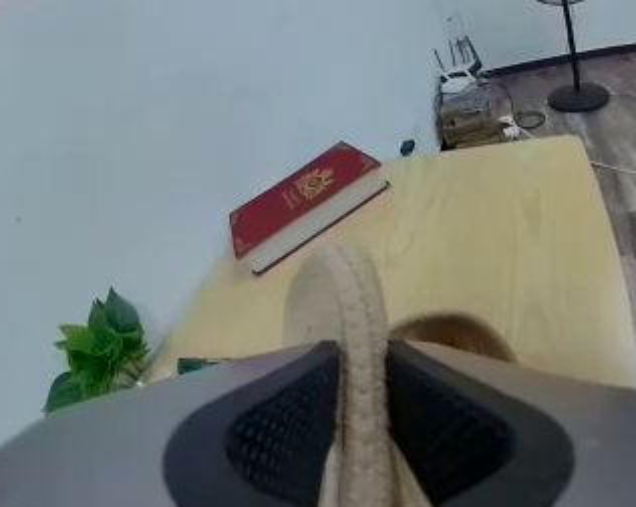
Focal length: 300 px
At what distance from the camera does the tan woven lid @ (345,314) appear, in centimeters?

11.6 cm

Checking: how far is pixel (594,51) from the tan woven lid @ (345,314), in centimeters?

309.9 cm

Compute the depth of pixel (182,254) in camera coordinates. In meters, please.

0.549 m

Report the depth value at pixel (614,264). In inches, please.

9.0 in

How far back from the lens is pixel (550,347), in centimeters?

22.8 cm

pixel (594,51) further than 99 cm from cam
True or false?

true

